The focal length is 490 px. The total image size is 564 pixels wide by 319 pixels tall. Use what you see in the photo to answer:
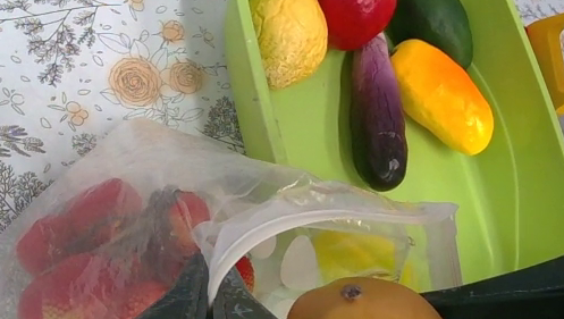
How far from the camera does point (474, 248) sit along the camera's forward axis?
18.74 inches

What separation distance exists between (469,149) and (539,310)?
30.3 centimetres

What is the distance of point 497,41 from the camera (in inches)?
18.83

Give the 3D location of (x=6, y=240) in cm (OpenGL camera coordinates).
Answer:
(-17.4, -5.0, -28.4)

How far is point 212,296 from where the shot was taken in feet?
0.35

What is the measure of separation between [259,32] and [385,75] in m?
0.13

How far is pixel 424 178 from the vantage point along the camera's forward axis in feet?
1.54

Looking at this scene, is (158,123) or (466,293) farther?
(158,123)

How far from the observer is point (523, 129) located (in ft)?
1.53

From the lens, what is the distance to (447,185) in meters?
0.48

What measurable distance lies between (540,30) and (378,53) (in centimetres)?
18.5

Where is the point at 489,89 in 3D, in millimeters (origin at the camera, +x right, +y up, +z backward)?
(190, 64, -489)

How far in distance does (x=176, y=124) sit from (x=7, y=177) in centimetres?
12.6

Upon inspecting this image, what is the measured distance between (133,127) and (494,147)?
1.097 ft

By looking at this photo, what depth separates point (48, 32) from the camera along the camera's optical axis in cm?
33.7

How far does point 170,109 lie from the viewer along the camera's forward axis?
367mm

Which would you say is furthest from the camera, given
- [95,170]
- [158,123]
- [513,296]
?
[158,123]

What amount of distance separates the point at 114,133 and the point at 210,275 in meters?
0.24

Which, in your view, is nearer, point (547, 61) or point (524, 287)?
point (524, 287)

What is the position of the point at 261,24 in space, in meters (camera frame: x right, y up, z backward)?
(-0.016, 0.094, -0.353)

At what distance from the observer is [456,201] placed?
0.48 m

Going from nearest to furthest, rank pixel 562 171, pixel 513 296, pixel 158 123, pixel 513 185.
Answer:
1. pixel 513 296
2. pixel 158 123
3. pixel 562 171
4. pixel 513 185

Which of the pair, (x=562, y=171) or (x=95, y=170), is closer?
(x=95, y=170)
